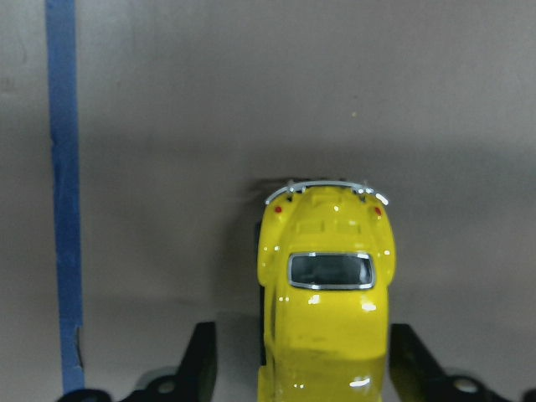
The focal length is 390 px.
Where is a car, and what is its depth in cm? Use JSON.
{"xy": [327, 255], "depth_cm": 12.3}
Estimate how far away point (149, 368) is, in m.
0.171
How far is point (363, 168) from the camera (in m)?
0.145
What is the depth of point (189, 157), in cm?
14.5
